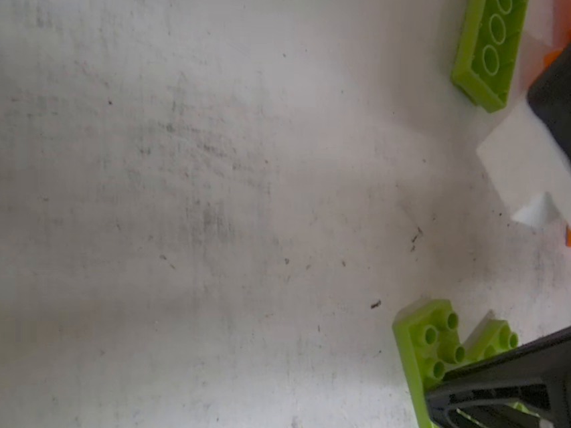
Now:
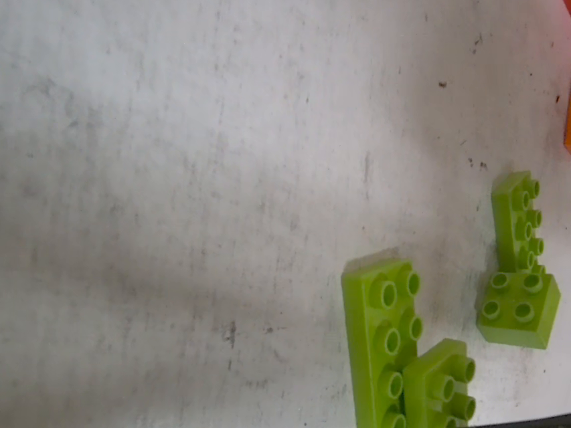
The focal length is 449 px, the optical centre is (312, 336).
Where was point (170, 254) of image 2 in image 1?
out of view
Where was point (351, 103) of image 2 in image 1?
[266, 392]
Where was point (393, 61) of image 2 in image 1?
[309, 326]
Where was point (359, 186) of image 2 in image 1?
out of view
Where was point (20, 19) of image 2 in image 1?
out of view
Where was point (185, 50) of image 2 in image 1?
out of view
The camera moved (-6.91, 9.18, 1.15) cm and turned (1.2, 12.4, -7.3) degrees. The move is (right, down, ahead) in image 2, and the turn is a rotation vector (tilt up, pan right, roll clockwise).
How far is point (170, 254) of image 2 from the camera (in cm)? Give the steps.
Same point in image 1: out of view, so can't triangulate
Depth by eye ~ 11.0 cm
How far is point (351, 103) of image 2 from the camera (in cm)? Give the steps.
Same point in image 1: (266, 392)
Lens distortion: small, but non-square pixels can throw off triangulation
Depth by eye ~ 15.0 cm
